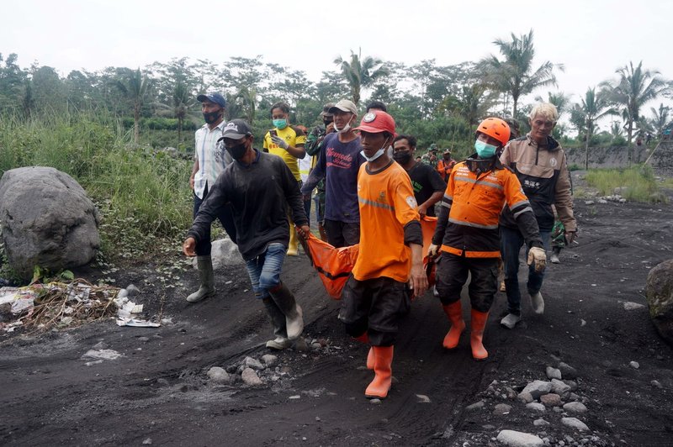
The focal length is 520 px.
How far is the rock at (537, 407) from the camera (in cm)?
358.4
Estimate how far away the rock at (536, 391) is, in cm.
383.4
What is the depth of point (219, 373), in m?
4.06
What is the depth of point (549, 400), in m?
3.69
